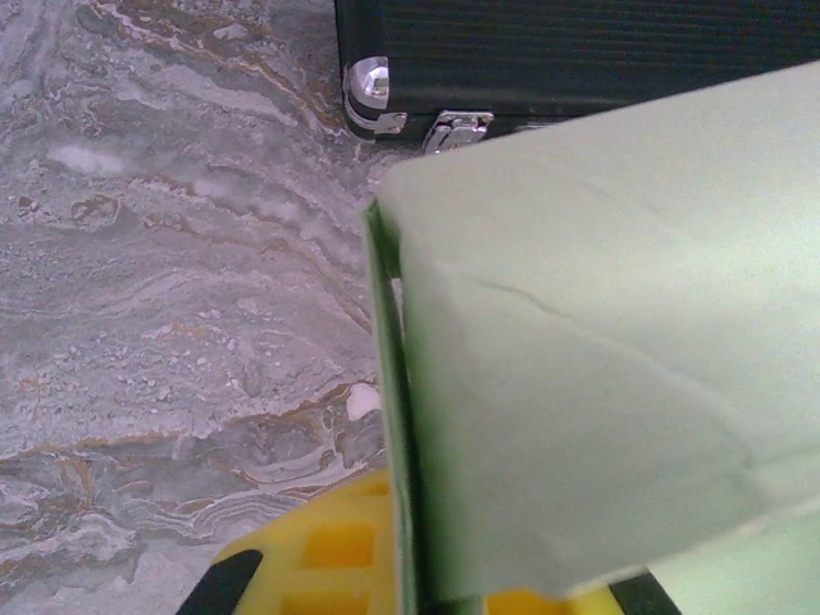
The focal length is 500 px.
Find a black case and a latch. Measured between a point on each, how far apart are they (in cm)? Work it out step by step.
Black case: pixel (508, 64), depth ≈ 21.9 cm
Latch: pixel (456, 128), depth ≈ 23.3 cm
Offset across the image ≈ 3.2 cm
Depth offset = 23.3 - 21.9 = 1.4 cm
Total distance = √(offset across the image² + depth offset²) = √(3.2² + 1.4²) = 3.5 cm
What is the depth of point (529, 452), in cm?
6.5
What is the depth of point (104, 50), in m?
0.247
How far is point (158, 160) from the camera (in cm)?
24.8
